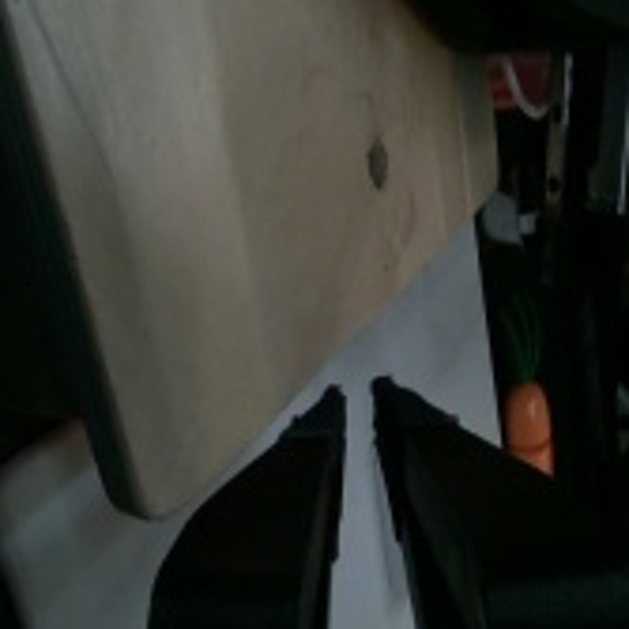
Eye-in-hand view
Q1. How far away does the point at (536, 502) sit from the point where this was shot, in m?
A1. I'd estimate 0.084m.

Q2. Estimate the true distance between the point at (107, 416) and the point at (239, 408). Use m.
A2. It comes to 0.024m.

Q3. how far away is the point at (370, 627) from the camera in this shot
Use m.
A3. Somewhere near 0.305m.

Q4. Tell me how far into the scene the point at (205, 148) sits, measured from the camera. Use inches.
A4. Roughly 3.6in from the viewpoint.

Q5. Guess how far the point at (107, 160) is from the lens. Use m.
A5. About 0.078m.

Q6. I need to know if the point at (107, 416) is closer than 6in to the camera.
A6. Yes

